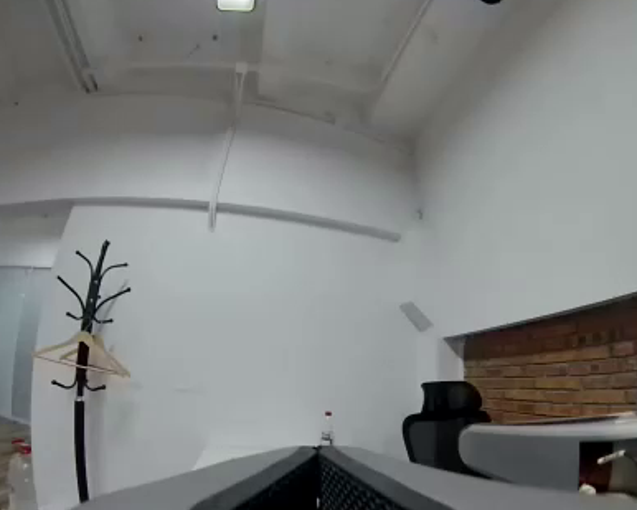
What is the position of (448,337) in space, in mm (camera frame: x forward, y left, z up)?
(1356, -796, -472)

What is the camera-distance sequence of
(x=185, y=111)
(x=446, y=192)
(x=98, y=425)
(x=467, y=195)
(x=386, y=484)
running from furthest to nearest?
(x=185, y=111)
(x=446, y=192)
(x=467, y=195)
(x=98, y=425)
(x=386, y=484)

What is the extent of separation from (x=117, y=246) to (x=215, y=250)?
646 mm

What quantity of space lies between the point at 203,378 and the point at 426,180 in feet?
6.810

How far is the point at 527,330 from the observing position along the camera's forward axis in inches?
39.28

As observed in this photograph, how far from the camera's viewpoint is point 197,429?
100.4cm

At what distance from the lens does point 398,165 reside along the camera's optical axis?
6.920 feet

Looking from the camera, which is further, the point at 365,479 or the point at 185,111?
the point at 185,111

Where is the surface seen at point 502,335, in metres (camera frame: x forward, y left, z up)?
(1.129, -1.012, -0.391)

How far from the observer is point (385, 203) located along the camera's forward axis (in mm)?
1873

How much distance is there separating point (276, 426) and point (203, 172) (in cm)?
167.5

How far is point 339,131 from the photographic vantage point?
83.18 inches

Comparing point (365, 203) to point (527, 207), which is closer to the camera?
point (527, 207)

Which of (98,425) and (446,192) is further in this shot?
(446,192)

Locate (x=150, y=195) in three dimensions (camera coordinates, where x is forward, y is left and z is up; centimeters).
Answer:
(148.4, 107.8, 43.4)

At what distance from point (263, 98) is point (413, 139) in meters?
1.355

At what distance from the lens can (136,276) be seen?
1297 mm

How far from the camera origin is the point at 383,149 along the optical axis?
2151 millimetres

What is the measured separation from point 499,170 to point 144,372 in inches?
88.33

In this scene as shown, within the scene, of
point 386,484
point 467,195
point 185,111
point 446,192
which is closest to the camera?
point 386,484

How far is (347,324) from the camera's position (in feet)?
4.783

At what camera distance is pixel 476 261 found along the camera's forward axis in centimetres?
128.7

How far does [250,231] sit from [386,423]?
1.469m
